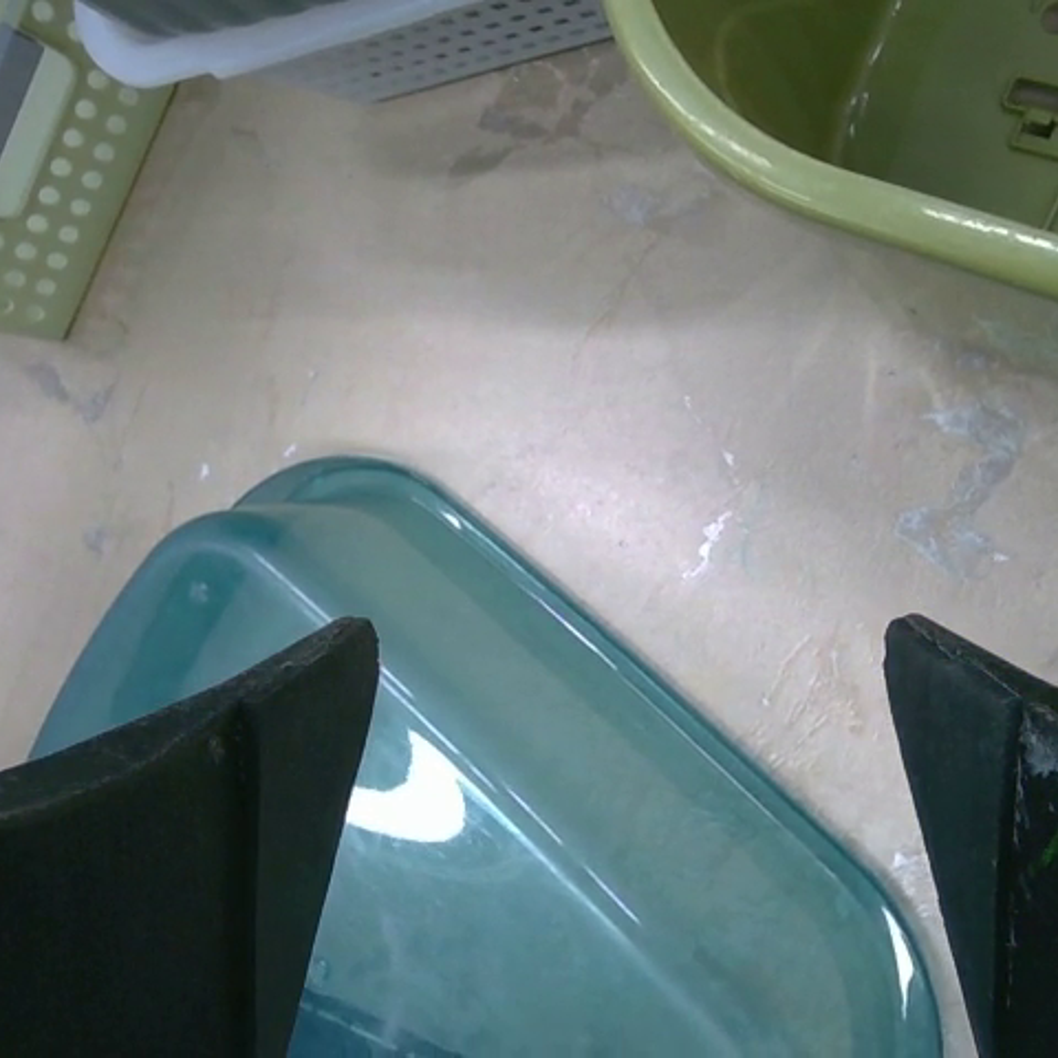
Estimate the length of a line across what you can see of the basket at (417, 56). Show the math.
Actual size ≈ 16.5 cm
Edges: (91, 51), (556, 51)
Size in the image = 556 − 91 = 465 px
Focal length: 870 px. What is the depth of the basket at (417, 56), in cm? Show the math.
Depth = focal length × actual size ÷ size in the image = 870 × 16.5 ÷ 465 = 30.9 cm
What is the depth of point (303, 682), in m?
0.117
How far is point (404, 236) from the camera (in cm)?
37.5
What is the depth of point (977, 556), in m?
0.287
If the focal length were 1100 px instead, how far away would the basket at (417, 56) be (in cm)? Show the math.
Depth = focal length × actual size ÷ size in the image = 1100 × 16.5 ÷ 465 = 39.0 cm
